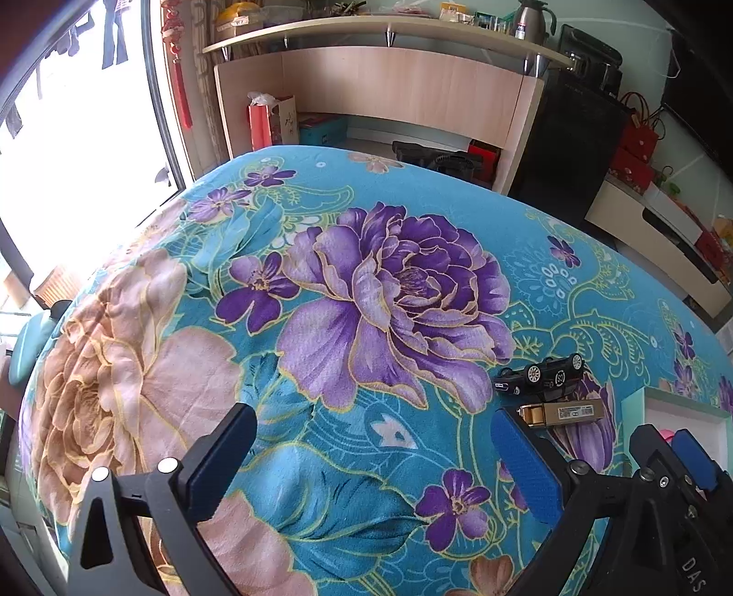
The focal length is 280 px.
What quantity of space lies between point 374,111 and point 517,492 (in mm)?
1509

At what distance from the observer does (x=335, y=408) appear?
0.161m

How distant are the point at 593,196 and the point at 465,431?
1.260m

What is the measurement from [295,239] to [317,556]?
242 millimetres

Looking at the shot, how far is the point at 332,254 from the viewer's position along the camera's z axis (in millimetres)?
232

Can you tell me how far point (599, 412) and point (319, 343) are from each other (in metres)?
0.210

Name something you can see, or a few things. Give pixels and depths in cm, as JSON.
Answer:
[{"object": "floral blanket", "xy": [344, 482], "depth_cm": 13.8}]

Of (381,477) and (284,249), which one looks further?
(284,249)

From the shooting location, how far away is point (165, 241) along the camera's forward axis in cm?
22.2

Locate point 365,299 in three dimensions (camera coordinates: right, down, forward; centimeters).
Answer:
(-0.5, -1.8, 20.7)

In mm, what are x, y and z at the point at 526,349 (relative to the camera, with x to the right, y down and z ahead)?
(118, 20, 192)

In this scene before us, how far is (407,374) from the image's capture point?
0.179m

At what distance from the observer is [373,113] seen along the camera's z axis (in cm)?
111.3

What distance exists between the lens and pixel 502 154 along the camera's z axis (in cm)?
100.7

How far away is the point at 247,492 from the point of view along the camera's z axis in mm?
127

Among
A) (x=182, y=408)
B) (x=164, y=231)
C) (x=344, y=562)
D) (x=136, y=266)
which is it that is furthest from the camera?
(x=164, y=231)

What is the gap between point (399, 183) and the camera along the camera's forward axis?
0.308 m

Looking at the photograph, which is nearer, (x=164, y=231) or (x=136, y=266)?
(x=136, y=266)
